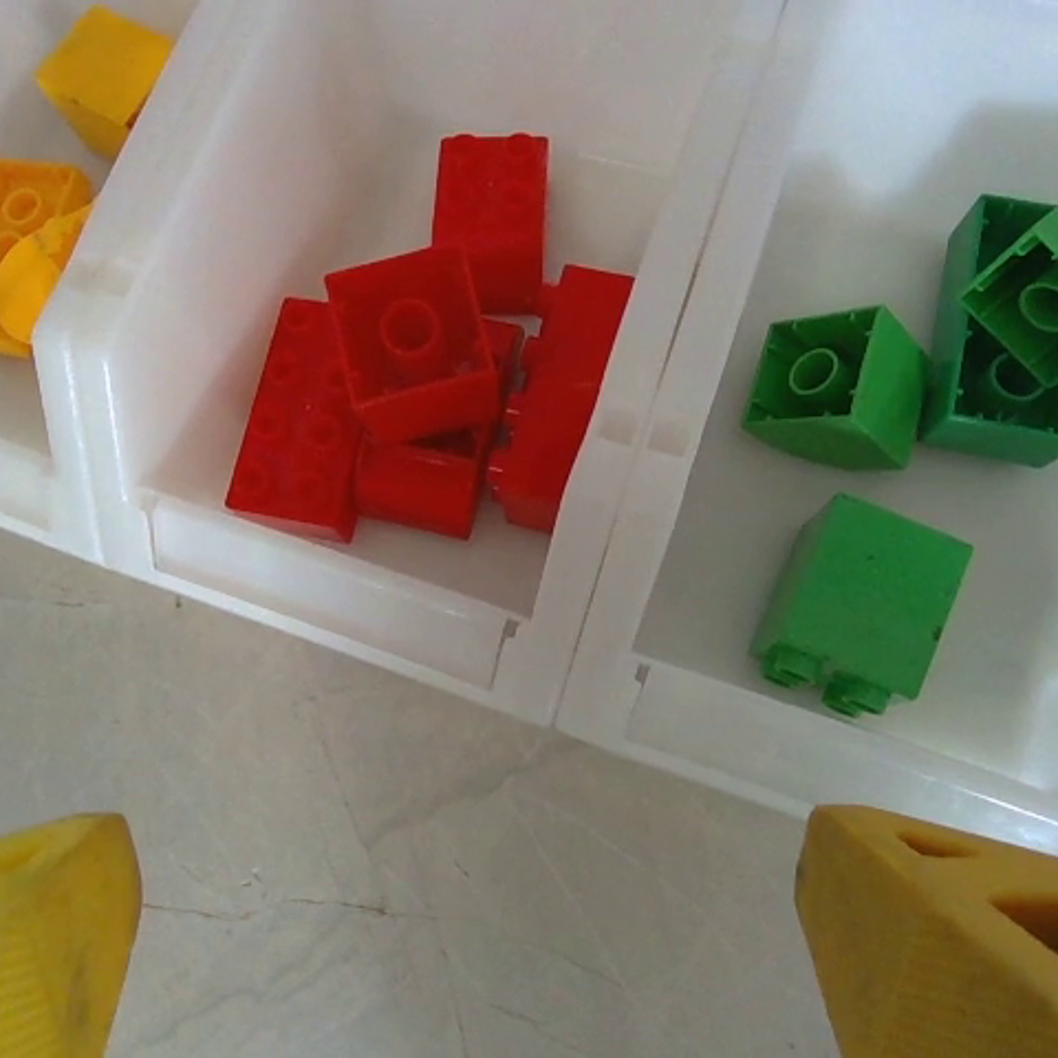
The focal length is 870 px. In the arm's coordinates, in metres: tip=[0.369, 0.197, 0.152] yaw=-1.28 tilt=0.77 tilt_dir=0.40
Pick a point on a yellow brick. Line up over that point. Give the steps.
Yellow brick: at (98, 76)
Going straight down, the gripper lands at: (520, 827)
Gap right in the picture ≈ -0.121 m
Gap up in the picture ≈ 0.218 m
Picture right, in the arm's axes = (cos(yaw), sin(yaw)) = (cos(-1.28), sin(-1.28)) = (0.287, -0.958)
Picture up, in the arm's axes = (-sin(yaw), cos(yaw)) = (0.958, 0.287)
Move = gap right × picture right + gap up × picture up = -0.121 × (0.287, -0.958) + 0.218 × (0.958, 0.287) = (0.174, 0.178) m
Target = tip + move = (0.369, 0.197) + (0.174, 0.178) = (0.543, 0.375) m
Distance to move = √(0.174² + 0.178²) = 0.249 m
Lined up to begin with (within 0.02 m)? 0.249 ≥ 0.02, so no
